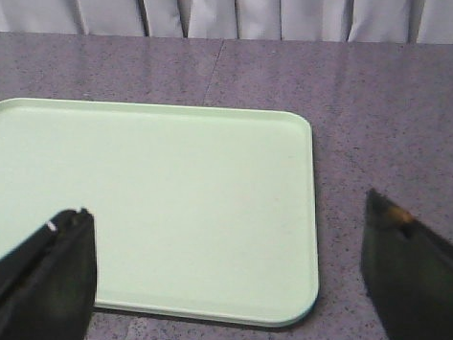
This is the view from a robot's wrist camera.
What is the forward (approach-axis) distance from the jaw tips to the tray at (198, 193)?
Answer:
About 27.9 cm.
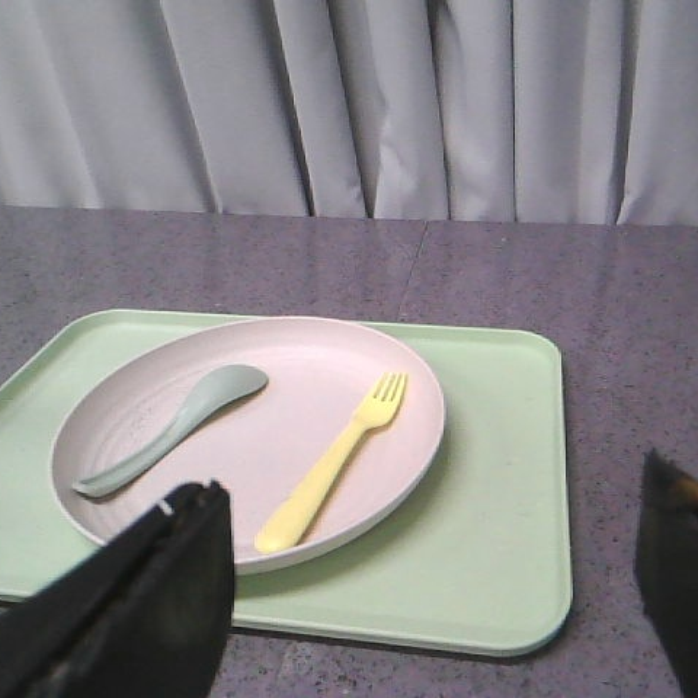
What is the forward (approach-axis) distance from the jaw tips to the small pale-yellow plastic fork?
Answer:
About 31.4 cm.
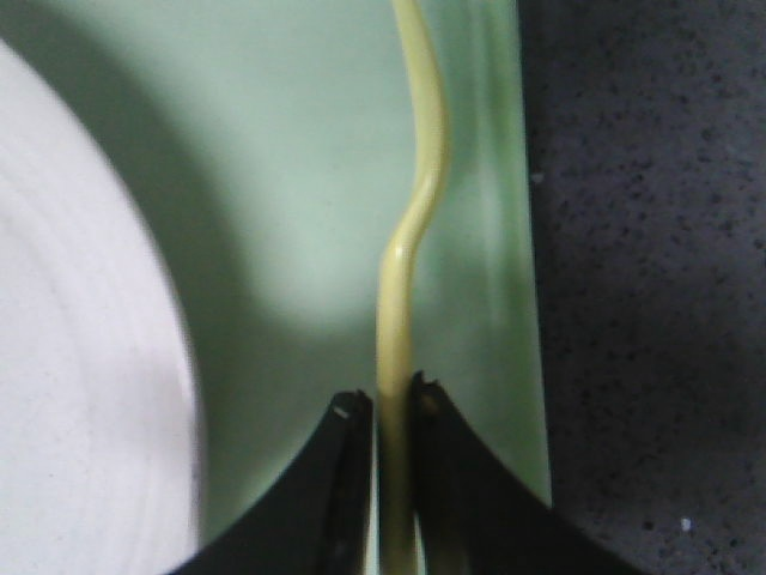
What is the forward (approach-axis) distance from the jaw tips to the round off-white matte plate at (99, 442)?
Answer:
About 2.3 cm.
